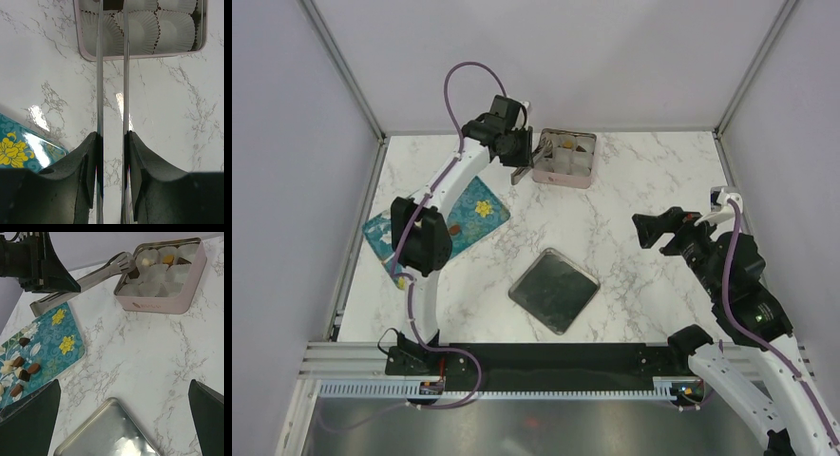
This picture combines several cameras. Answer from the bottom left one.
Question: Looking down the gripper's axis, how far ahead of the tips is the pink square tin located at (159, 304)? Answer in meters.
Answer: 0.352

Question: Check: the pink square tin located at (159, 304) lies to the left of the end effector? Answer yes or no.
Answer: No.

